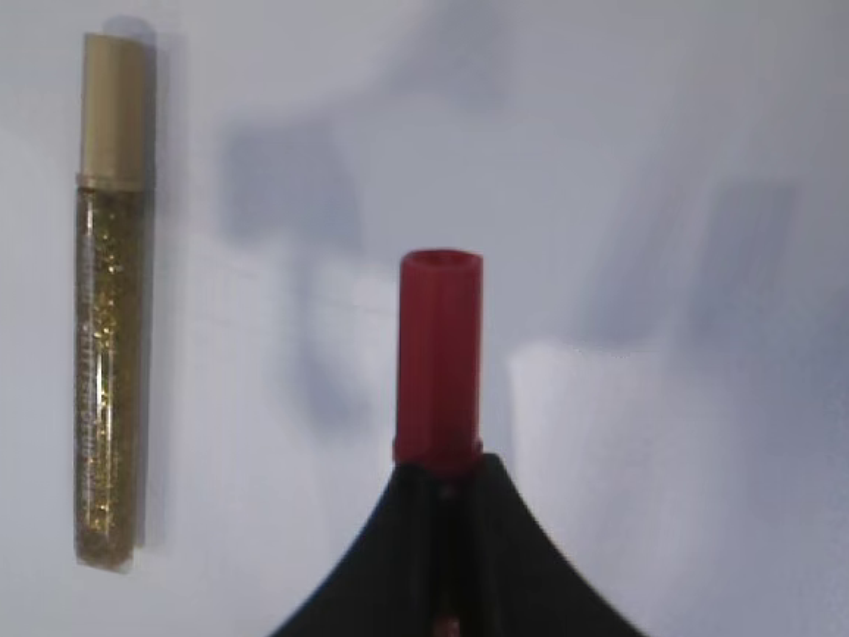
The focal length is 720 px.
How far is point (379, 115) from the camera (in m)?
0.161
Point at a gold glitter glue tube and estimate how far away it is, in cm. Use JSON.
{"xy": [106, 375], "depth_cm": 17.0}
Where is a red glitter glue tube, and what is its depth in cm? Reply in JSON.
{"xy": [442, 357], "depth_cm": 9.9}
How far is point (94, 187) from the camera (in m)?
0.159
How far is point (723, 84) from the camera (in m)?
0.153
